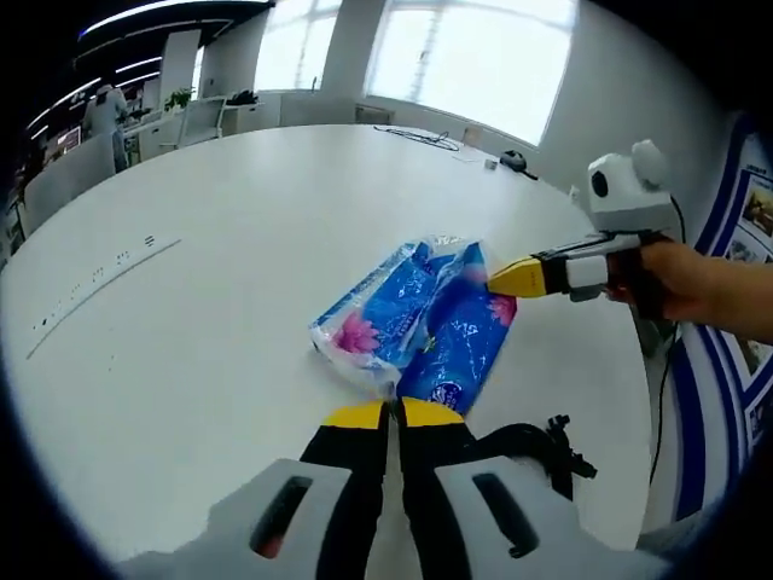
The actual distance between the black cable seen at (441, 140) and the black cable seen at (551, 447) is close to 1.363 m.
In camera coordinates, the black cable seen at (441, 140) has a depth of 1.158 m.
